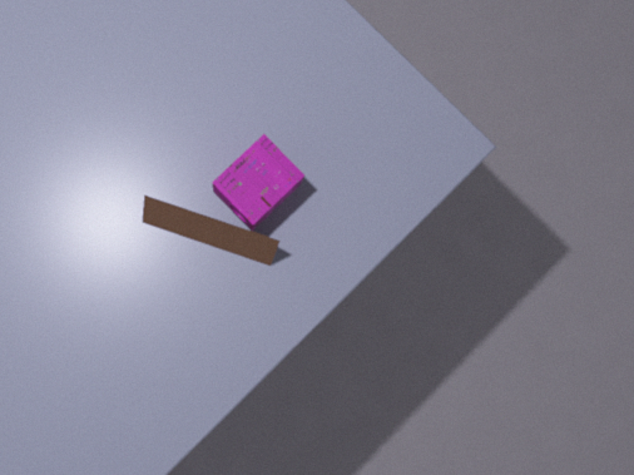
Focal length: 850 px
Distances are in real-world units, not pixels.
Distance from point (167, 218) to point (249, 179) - 105 millimeters
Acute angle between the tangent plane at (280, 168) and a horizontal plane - 0°
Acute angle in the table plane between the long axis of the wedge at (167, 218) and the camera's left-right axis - 18°
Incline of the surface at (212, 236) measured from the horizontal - 67°
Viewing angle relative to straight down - 9°
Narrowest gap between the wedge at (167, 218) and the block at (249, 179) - 7 millimeters
